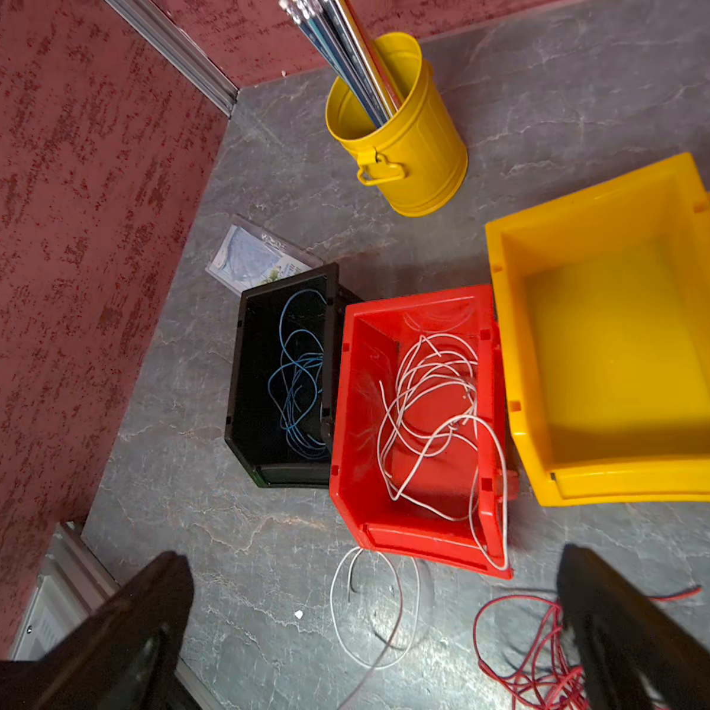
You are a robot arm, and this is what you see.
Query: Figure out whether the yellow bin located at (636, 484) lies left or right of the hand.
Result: Right
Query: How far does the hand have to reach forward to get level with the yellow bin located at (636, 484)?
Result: 11.6 cm
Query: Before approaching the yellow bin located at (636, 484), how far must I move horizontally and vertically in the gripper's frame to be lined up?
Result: 15.8 cm right, then 8.6 cm down
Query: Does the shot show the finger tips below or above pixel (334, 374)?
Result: Below
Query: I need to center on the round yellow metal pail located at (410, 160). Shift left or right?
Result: Right
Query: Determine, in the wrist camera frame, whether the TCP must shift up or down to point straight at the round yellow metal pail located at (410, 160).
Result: Up
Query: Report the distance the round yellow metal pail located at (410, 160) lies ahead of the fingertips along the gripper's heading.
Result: 31.2 cm
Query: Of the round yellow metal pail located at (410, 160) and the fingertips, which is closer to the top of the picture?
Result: The round yellow metal pail located at (410, 160)
